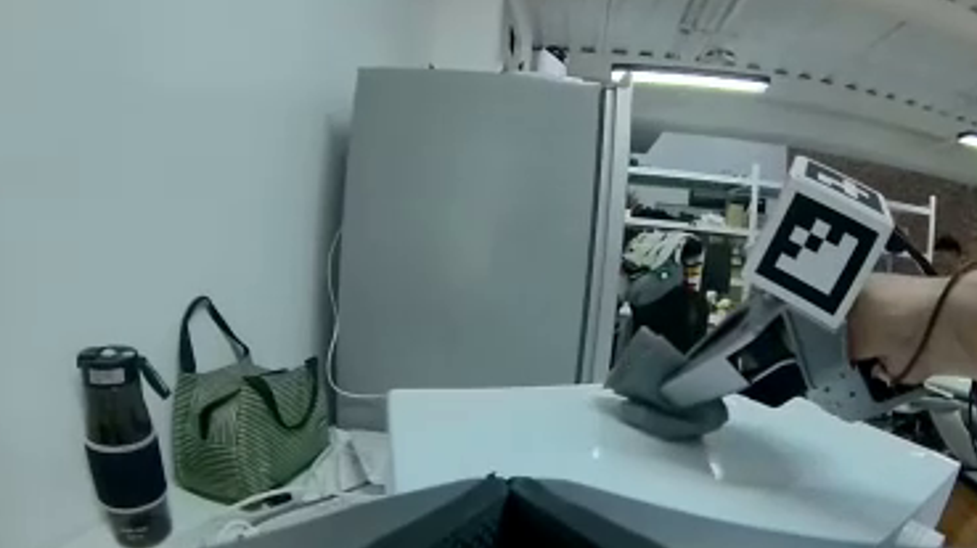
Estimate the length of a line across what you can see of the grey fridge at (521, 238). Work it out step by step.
Actual size: about 63.5 cm
Endpoints: (341, 228), (621, 245)
Apparent size = sqrt((621 - 341)^2 + (245 - 228)^2) = 281 px
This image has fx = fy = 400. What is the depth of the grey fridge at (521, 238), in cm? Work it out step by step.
Depth = focal length * actual size / apparent size = 400 * 63.5 / 281 = 90.4 cm
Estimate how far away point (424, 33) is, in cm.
147.6
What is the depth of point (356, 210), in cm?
87.4
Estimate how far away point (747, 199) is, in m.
3.544
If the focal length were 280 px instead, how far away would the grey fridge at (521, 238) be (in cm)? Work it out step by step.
Depth = focal length * actual size / apparent size = 280 * 63.5 / 281 = 63.3 cm
